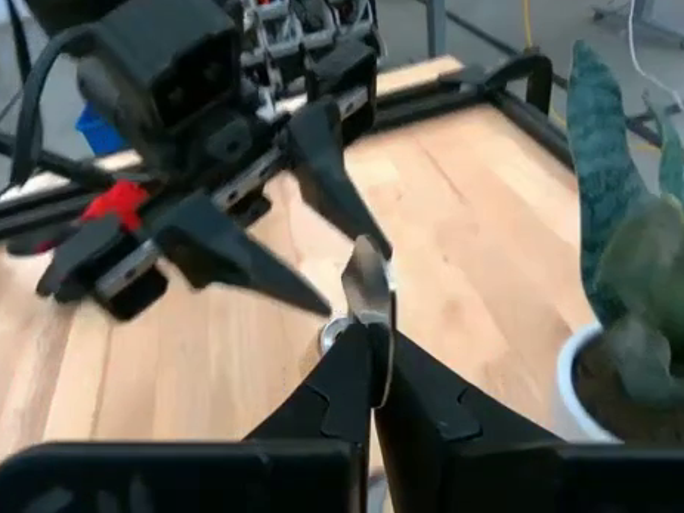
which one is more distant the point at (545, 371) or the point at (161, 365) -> point at (161, 365)
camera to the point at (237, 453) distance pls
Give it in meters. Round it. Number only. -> 0.03
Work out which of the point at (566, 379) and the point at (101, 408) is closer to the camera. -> point at (566, 379)
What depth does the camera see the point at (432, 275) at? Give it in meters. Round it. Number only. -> 0.43
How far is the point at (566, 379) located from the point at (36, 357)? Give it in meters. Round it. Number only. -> 0.45
